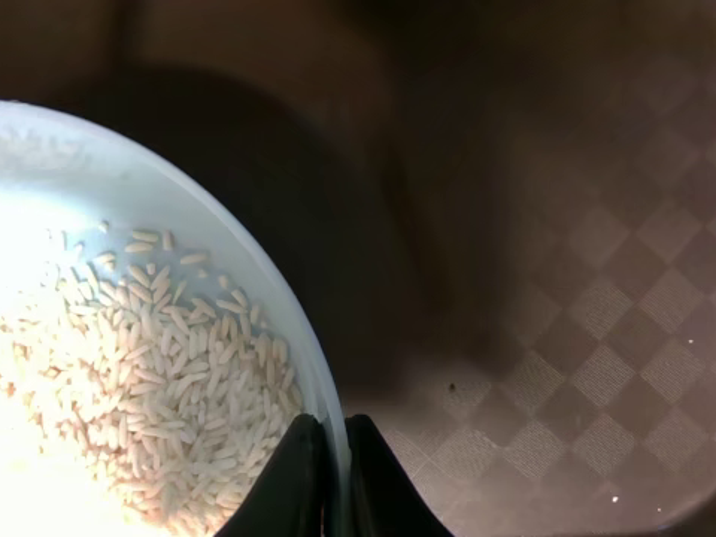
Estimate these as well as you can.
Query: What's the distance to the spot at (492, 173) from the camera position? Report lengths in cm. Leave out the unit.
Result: 11.9
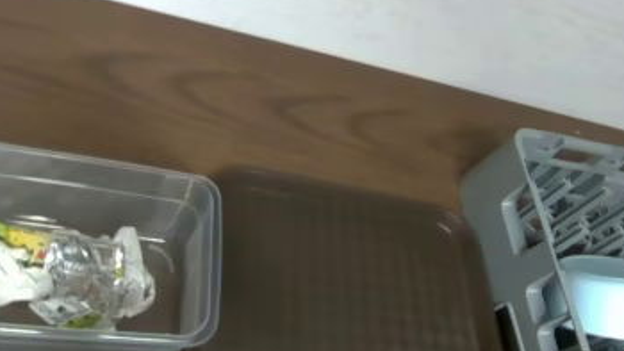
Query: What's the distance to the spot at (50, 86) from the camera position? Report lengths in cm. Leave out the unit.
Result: 55.2
